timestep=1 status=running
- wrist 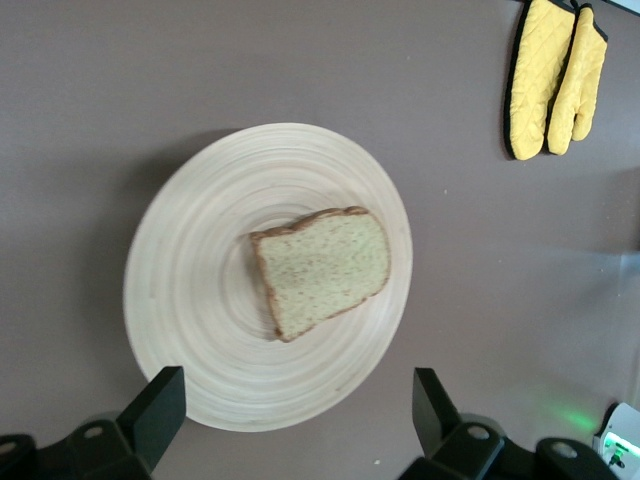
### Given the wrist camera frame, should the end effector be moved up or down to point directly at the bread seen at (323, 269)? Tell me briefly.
Up in the wrist-cam view.

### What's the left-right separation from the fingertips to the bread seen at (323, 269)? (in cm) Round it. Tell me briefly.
1 centimetre to the right or so.

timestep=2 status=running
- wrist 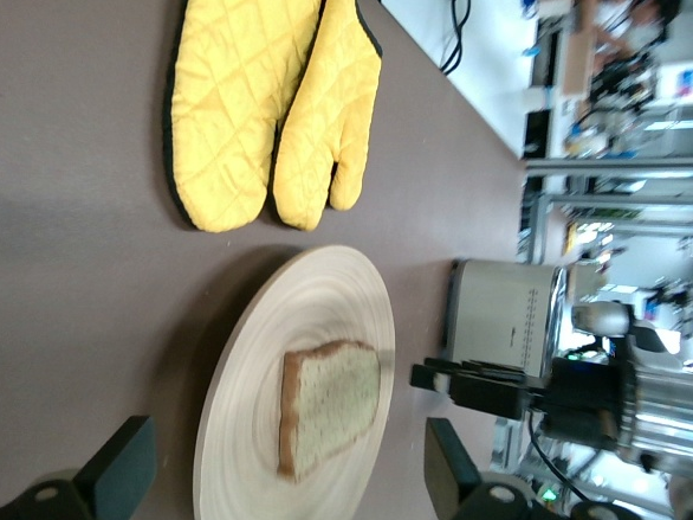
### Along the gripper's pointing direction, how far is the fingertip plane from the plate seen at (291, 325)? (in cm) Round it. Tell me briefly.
Looks like 22 centimetres.

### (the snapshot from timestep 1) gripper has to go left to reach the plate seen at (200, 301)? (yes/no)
yes

